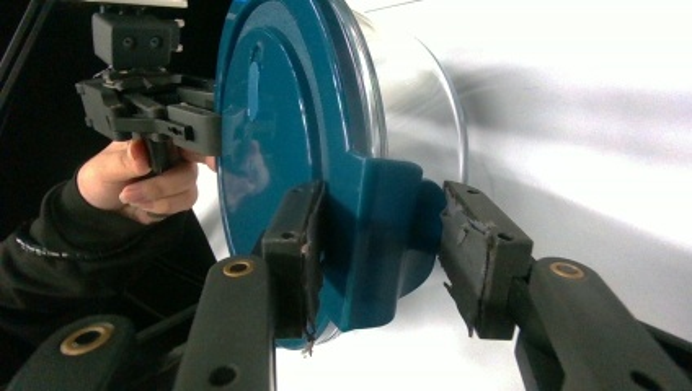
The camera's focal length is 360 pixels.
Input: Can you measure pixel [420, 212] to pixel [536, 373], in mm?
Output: Around 49mm.
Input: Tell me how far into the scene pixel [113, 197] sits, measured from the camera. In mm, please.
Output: Roughly 282mm from the viewpoint.
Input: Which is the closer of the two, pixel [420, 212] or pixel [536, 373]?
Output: Pixel [536, 373], by the look of it.
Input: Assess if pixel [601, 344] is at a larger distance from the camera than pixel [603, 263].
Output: Nope
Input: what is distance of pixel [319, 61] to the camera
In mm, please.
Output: 99mm from the camera.
